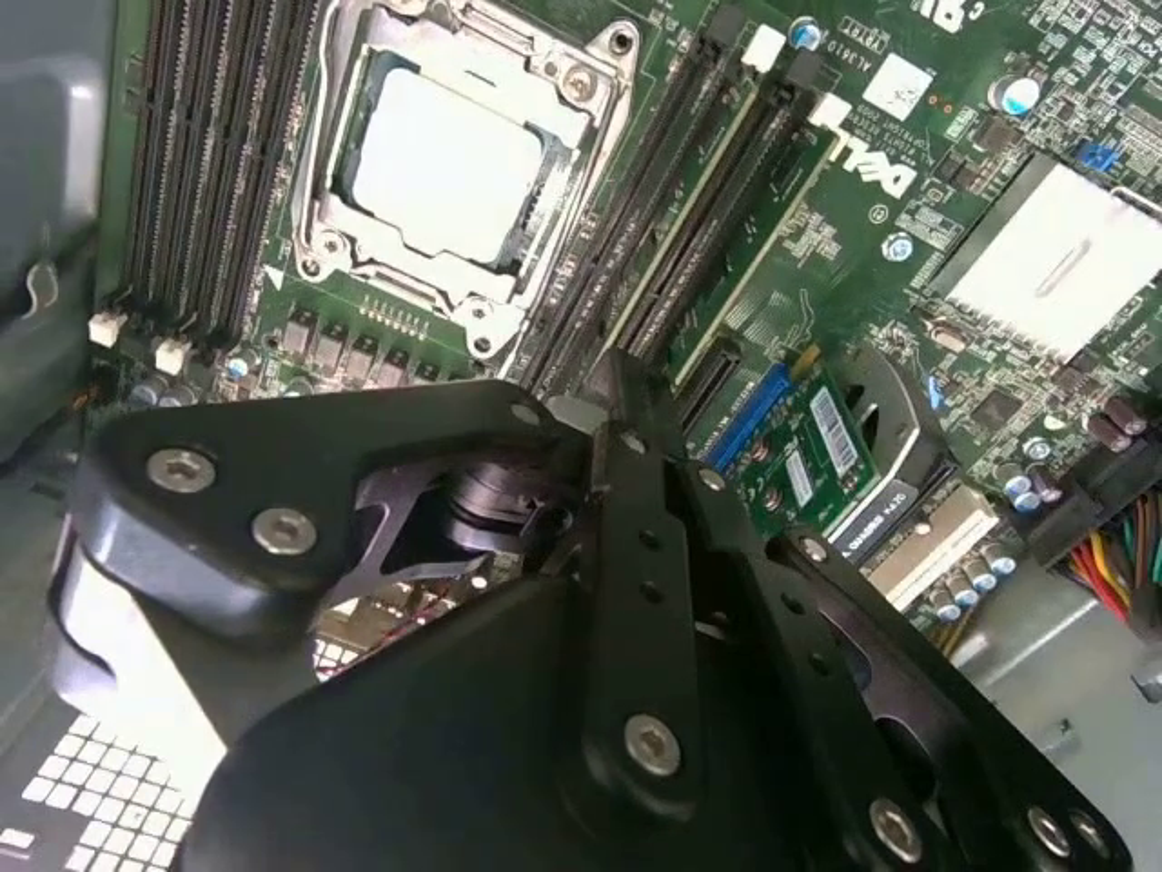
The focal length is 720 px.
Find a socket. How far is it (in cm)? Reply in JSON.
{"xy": [447, 162], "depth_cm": 18.9}
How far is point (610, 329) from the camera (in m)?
0.22
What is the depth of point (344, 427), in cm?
9.4
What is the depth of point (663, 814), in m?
0.06
